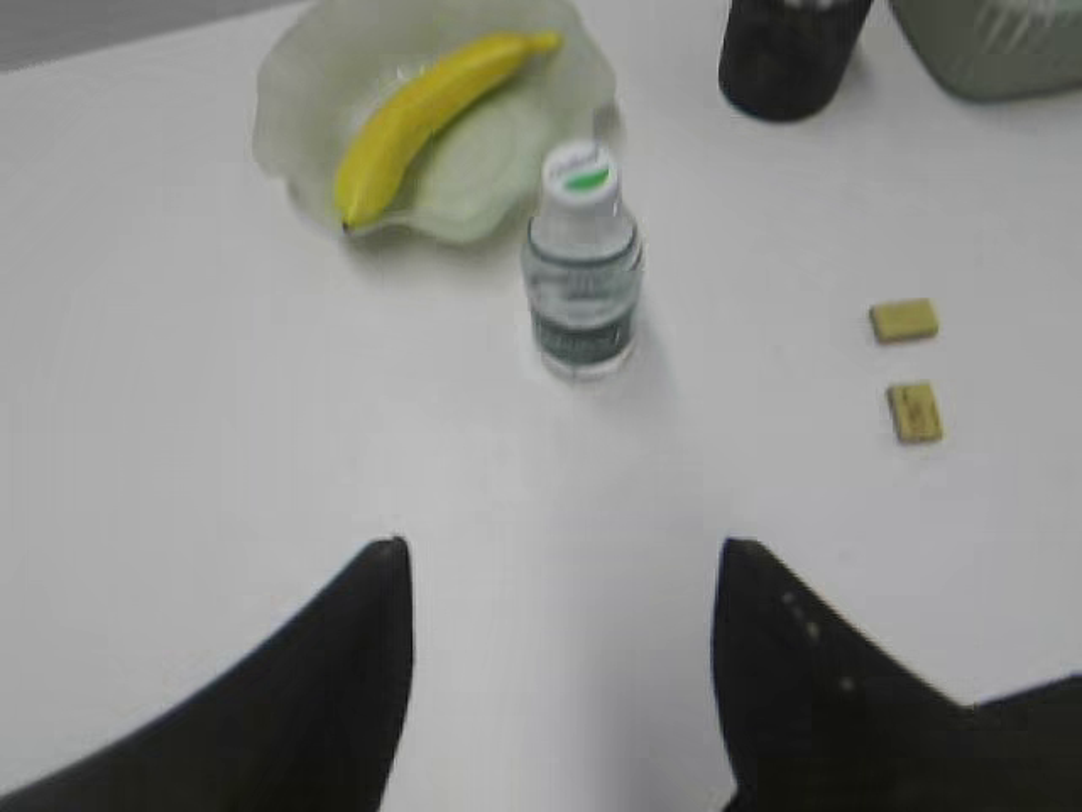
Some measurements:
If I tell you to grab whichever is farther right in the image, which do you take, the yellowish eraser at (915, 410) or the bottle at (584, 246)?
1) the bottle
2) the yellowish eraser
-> 2)
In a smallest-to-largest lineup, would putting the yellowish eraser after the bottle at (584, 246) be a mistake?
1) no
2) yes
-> 2)
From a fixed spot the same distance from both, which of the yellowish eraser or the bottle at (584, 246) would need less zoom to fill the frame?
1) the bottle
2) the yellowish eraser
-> 1)
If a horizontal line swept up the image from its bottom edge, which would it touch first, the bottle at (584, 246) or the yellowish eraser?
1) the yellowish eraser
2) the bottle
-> 1)
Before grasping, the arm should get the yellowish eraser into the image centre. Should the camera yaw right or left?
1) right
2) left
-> 1)
